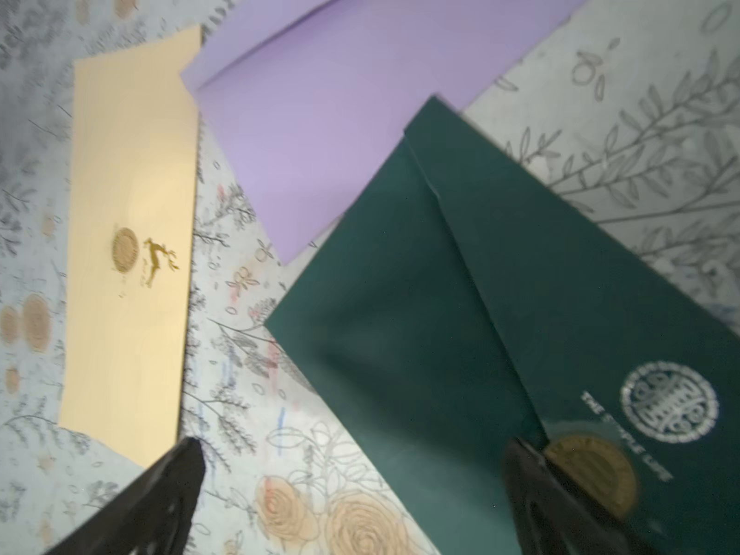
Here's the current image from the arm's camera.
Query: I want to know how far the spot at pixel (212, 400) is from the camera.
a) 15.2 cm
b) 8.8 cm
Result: a)
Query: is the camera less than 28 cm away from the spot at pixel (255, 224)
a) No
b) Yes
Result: b)
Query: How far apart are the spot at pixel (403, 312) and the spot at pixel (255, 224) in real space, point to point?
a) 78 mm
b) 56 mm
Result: a)
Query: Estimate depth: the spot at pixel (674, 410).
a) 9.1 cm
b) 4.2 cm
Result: a)
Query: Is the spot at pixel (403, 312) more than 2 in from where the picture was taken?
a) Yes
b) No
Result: a)
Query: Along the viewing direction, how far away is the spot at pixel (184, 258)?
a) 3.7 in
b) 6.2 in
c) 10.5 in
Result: b)
